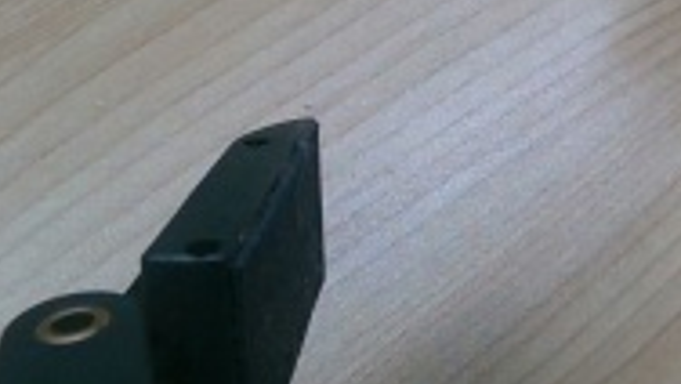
how far the surface at [516, 335] from the surface at [639, 371]
Answer:
2.2 cm
From the camera, how far is the surface at [516, 335]?
Answer:
13.4 cm
Say the depth of the surface at [117, 96].
Answer:
16.3 cm
Looking at this photo, is the surface at [516, 374] farther from the camera than the surface at [164, 114]?
Answer:
No
Depth ordering question: the surface at [70, 157] in front of the surface at [639, 371] relative to the camera?
Answer:
No
Could you estimate how far the surface at [67, 103] is from the camera?
Answer:
16.3 cm
Quick check: how far is the surface at [164, 114] from the surface at [516, 374]?
Answer:
8.3 cm
